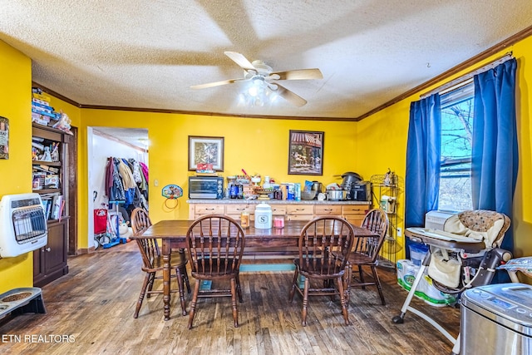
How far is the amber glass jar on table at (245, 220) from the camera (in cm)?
259.2
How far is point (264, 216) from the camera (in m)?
2.53
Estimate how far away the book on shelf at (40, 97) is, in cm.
282.4
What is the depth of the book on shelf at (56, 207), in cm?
303.5
